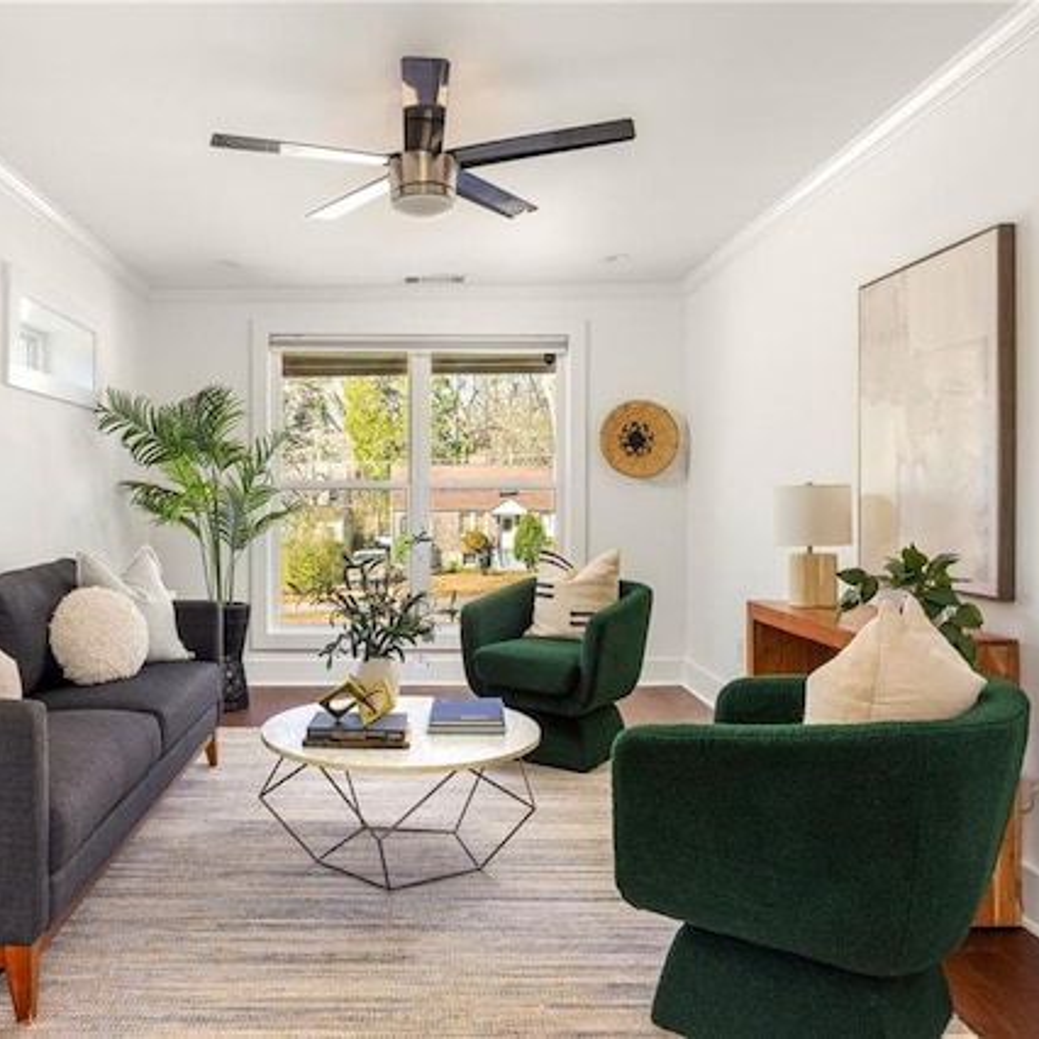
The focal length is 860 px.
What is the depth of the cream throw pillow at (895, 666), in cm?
176.9
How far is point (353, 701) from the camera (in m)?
2.688
